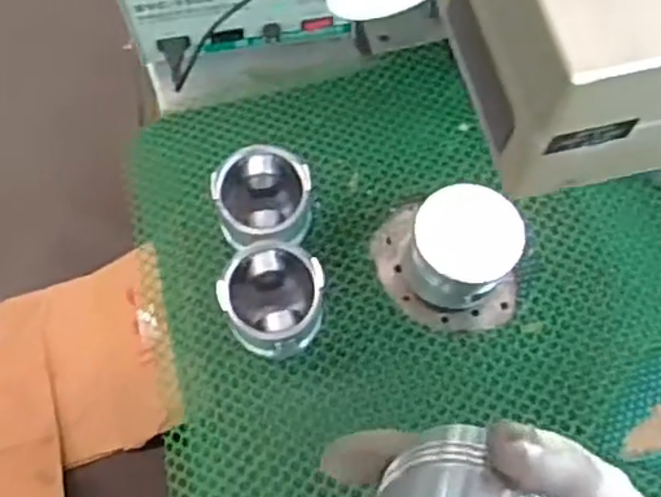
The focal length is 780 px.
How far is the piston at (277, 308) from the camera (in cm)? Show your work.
Edges: (271, 242), (271, 360)
Physical size ≈ 9.2 cm
Apparent size = 360 − 242 = 118 px
Depth = focal length × physical size / apparent size = 780 × 9.2 / 118 = 60.8 cm
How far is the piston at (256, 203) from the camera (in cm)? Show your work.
Edges: (260, 144), (260, 242)
Physical size ≈ 8.0 cm
Apparent size = 242 − 144 = 98 px
Depth = focal length × physical size / apparent size = 780 × 8.0 / 98 = 63.7 cm
